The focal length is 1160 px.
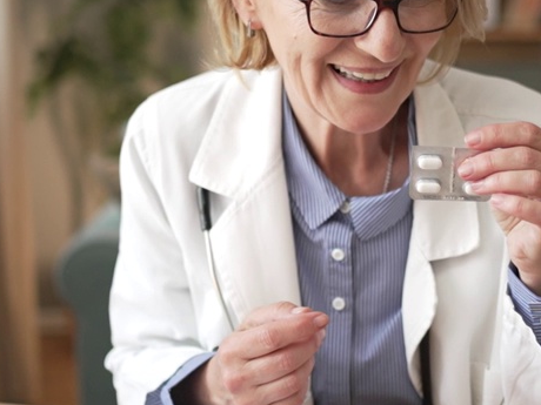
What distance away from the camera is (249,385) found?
109 cm

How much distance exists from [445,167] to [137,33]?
3.53 metres

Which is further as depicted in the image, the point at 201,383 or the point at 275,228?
the point at 275,228

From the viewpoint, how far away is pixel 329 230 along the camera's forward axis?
140 cm

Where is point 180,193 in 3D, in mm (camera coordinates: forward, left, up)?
(1391, 107, 12)

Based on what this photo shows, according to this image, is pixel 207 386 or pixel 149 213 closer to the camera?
pixel 207 386

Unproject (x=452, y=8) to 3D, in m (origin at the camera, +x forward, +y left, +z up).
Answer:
(1.29, -0.20, 0.22)

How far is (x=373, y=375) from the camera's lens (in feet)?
4.50

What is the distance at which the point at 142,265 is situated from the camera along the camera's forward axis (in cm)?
139

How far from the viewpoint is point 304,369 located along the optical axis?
1.09 m

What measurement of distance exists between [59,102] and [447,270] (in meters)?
3.71

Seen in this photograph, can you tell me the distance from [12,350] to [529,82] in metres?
2.45

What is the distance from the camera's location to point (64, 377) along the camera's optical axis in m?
4.27

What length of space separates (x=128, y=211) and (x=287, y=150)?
210 mm

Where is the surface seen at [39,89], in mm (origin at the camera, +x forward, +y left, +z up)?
(4446, 875, 431)

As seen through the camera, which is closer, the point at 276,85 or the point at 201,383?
the point at 201,383

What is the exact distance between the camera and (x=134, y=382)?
4.05 ft

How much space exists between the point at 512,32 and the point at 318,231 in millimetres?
3507

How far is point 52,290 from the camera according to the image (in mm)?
4964

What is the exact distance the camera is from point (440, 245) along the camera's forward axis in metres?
1.34

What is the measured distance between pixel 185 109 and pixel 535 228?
52 centimetres
